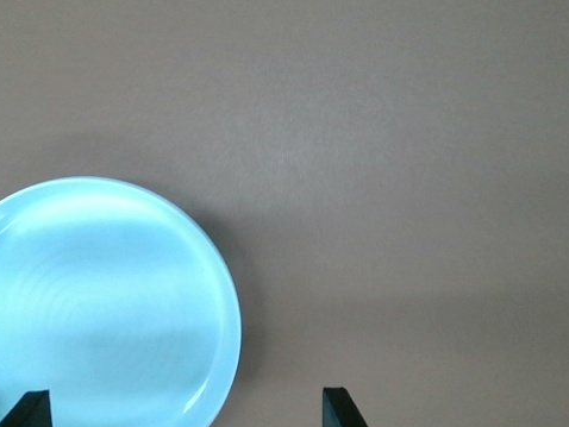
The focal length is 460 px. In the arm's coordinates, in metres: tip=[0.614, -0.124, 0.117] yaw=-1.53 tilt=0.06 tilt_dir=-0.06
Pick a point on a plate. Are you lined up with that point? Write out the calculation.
Plate: at (83, 290)
Going straight down, the gripper lands at: (196, 316)
Error right in the picture ≈ -0.068 m
Error up in the picture ≈ 0.016 m
Picture right, in the arm's axes = (cos(yaw), sin(yaw)) = (cos(-1.53), sin(-1.53)) = (0.041, -0.999)
Picture up, in the arm's axes = (-sin(yaw), cos(yaw)) = (0.999, 0.041)
Move = error right × picture right + error up × picture up = -0.068 × (0.041, -0.999) + 0.016 × (0.999, 0.041) = (0.013, 0.069) m
Goal = tip + move = (0.614, -0.124) + (0.013, 0.069) = (0.627, -0.055) m
Length of the move = √(0.013² + 0.069²) = 0.070 m
Lined up (within 0.02 m)? 0.070 ≥ 0.02, so no
